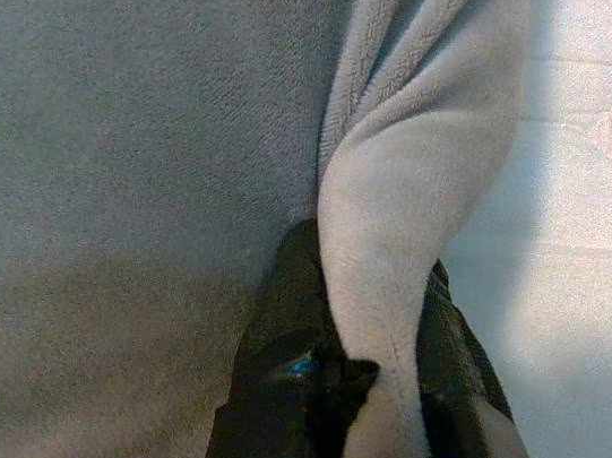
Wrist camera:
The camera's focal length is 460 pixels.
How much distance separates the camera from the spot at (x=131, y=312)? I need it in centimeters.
roughly 8.7 cm
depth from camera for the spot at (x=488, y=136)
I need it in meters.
roughly 0.089 m
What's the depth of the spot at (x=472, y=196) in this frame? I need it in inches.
roughly 3.3 in
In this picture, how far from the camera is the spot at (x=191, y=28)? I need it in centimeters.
roughly 8.8 cm
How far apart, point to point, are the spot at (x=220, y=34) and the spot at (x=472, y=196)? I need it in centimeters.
roughly 5.7 cm
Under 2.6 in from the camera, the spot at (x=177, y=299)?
nope
